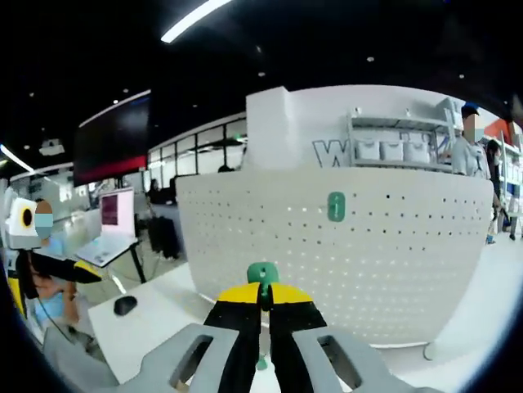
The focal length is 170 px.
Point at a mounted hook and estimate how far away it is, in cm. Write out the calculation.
Position in the image: (337, 205)
Endpoints: (336, 191), (336, 222)
Apparent span = 222 - 191 = 31 px
Actual span ~ 4.5 cm
Distance from the camera = focal length * actual span / apparent span = 170 * 4.5 / 31 = 24.7 cm
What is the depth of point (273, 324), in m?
0.061
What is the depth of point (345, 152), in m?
2.361
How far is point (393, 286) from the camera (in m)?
0.205
